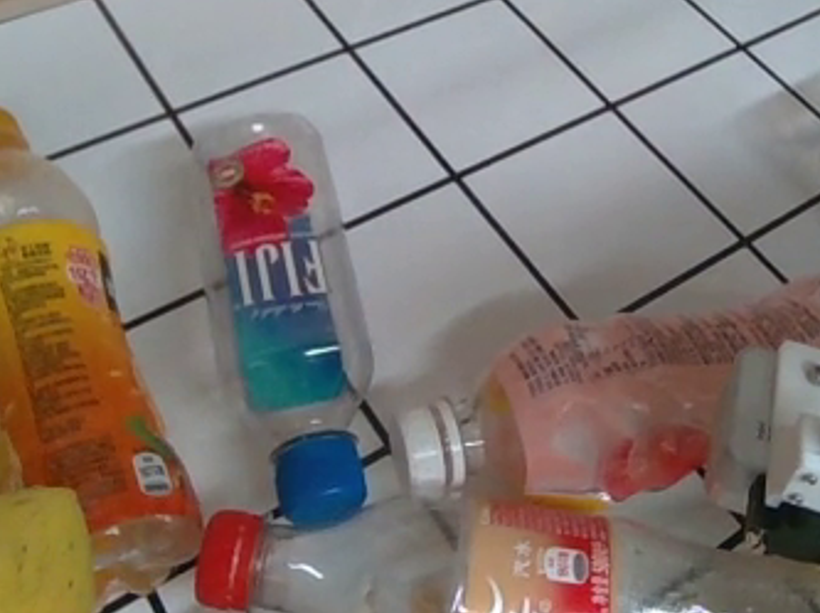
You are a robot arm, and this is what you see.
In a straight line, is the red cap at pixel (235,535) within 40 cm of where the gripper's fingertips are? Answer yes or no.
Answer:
yes
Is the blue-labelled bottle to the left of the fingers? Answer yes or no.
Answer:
yes
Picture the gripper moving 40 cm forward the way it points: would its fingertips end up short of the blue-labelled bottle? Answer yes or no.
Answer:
no
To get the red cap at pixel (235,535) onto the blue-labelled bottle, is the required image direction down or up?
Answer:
up
